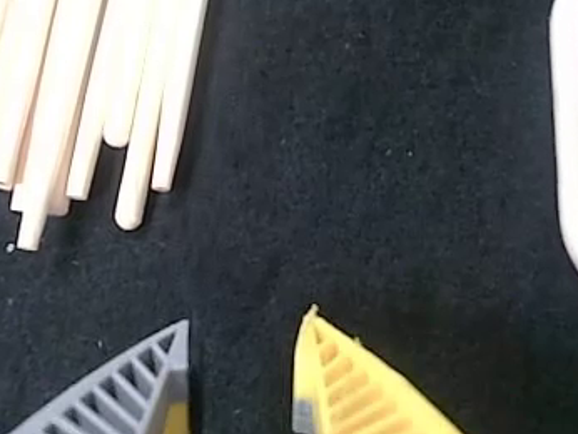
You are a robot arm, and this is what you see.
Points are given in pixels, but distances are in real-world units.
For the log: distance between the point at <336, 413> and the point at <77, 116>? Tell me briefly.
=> About 88 mm apart.
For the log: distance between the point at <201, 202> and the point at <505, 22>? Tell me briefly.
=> About 70 mm apart.
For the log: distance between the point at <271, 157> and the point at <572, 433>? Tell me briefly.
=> About 76 mm apart.
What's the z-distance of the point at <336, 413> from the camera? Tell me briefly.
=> 109 mm from the camera.
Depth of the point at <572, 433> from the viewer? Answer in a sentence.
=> The point at <572, 433> sits about 138 mm away.
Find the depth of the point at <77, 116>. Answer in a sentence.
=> It's roughly 160 mm from the lens.
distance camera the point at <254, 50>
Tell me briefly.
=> Somewhere near 161 mm.
